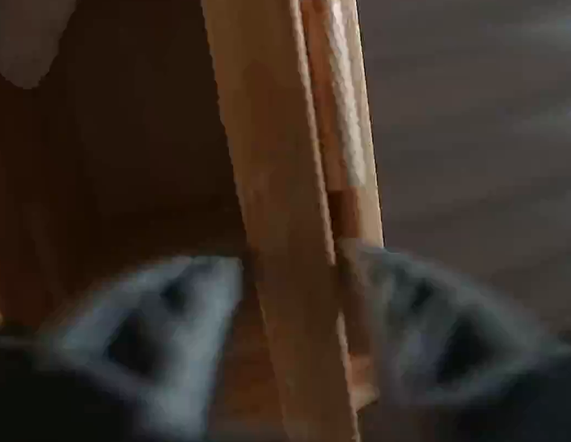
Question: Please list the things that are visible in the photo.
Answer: The photo shows two gripper fingers, an upright piece of wood, a dark brown interior, a pale rounded object at the upper left and a grey surface on the right.

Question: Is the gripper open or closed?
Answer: It is open.

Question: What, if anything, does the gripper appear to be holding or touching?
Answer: Possibly the edge of a wooden panel.

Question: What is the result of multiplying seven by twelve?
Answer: Eighty-four.

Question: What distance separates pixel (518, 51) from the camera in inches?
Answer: 45 in

